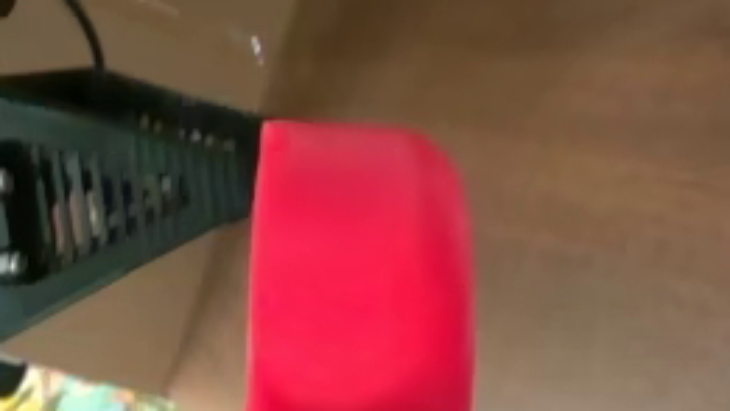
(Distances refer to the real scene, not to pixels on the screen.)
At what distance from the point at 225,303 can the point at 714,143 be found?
0.59 m

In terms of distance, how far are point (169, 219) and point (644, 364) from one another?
21.5 cm

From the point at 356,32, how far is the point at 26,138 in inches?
23.19

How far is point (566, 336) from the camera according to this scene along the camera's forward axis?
1.336 feet

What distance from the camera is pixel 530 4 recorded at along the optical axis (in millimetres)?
533

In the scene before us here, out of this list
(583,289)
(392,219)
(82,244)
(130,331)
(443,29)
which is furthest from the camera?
(130,331)

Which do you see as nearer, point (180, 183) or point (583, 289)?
point (180, 183)

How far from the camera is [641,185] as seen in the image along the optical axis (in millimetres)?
397

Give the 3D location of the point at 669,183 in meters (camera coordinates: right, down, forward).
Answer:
(0.121, -0.008, 0.381)

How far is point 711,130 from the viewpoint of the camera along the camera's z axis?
0.37 meters

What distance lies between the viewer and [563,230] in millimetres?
434

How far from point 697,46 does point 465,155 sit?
0.569 feet

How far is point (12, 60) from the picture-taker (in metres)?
0.90

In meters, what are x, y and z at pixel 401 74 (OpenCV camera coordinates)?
(0.024, -0.094, 0.666)

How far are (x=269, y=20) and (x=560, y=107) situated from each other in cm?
57.1

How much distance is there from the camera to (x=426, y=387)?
0.09 metres

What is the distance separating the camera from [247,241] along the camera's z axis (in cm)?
88.5

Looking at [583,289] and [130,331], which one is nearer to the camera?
[583,289]

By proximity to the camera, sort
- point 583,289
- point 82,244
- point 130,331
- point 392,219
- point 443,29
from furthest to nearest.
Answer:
1. point 130,331
2. point 443,29
3. point 583,289
4. point 82,244
5. point 392,219

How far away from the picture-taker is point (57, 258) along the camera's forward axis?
0.22 metres

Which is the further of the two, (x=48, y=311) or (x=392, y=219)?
(x=48, y=311)

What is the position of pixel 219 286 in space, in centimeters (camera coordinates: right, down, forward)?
(-15.1, 8.4, 92.3)

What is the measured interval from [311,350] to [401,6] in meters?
0.64
